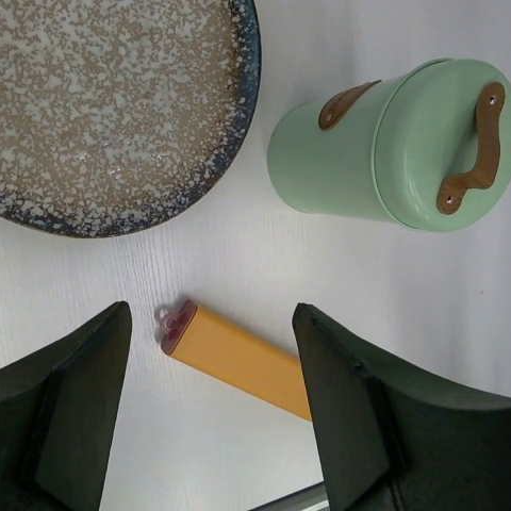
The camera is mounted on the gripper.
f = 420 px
How far in front of the end effector tip, along its axis, is the lid seen at (428, 138)?
=> 0.130m
Please find the distance between the grey speckled plate seen at (85, 117) and the gripper's fingertips.
=> 0.231m
In order to align with the lid seen at (428, 138), should the arm translate left or right?
=> Right
